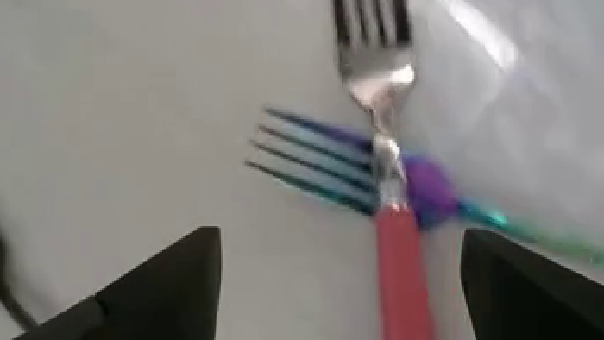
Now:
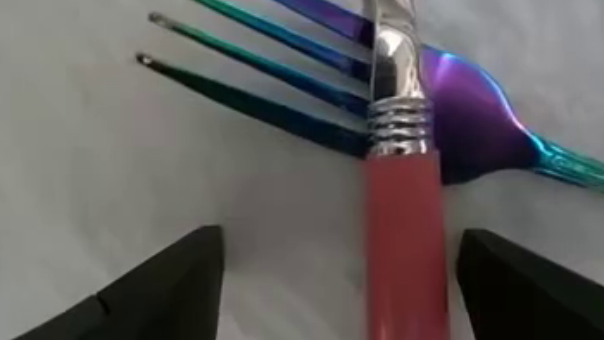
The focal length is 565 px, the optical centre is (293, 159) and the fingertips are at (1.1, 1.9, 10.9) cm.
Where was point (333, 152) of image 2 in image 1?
[357, 207]
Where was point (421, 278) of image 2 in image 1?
[413, 293]
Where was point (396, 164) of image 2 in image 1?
[390, 211]
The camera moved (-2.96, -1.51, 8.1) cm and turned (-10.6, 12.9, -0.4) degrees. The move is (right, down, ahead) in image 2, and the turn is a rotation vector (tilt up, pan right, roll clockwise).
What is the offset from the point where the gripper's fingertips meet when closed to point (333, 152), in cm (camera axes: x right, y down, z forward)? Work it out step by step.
Match in image 1: (357, 207)
Lens distortion: small
Corrected for the turn = (357, 207) rotated by (10.6, -12.9, 0.4) degrees = (229, 102)
Parallax in x = 229 - 333 = -104 px
Pixels from centre = 229 - 293 = -64 px
Depth = (focal length × move right - pixels from centre × move ahead) / parallax = (565 × (-2.96) - (-64) × 8.1) / (-104) = (-1672.4 - (-518.4)) / (-104) = -1154 / (-104) = 11.1 cm
Right of the camera = (x - centre x) × depth / focal length = (333 - 293) × 11.1 / 565 = 0.8 cm
Down from the camera = (y - centre y) × depth / focal length = (152 - 159) × 11.1 / 565 = -0.1 cm
Offset = (right, down, depth) - fingertips = (0.8, -0.1, 11.1) - (1.1, 1.9, 10.9) = (-0.3, -2.0, 0.2) cm
Between the fingers? maybe
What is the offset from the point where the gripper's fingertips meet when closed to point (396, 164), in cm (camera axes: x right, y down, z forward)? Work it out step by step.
Match in image 1: (390, 211)
Lens distortion: small
Corrected for the turn = (390, 211) rotated by (10.6, -12.9, 0.4) degrees = (261, 106)
Parallax in x = 261 - 396 = -135 px
Pixels from centre = 261 - 293 = -32 px
Depth = (focal length × move right - pixels from centre × move ahead) / parallax = (565 × (-2.96) - (-32) × 8.1) / (-135) = (-1672.4 - (-259.2)) / (-135) = -1413.2 / (-135) = 10.5 cm
Right of the camera = (x - centre x) × depth / focal length = (396 - 293) × 10.5 / 565 = 1.9 cm
Down from the camera = (y - centre y) × depth / focal length = (164 - 159) × 10.5 / 565 = 0.1 cm
Offset = (right, down, depth) - fingertips = (1.9, 0.1, 10.5) - (1.1, 1.9, 10.9) = (0.8, -1.8, -0.4) cm
Between the fingers? no
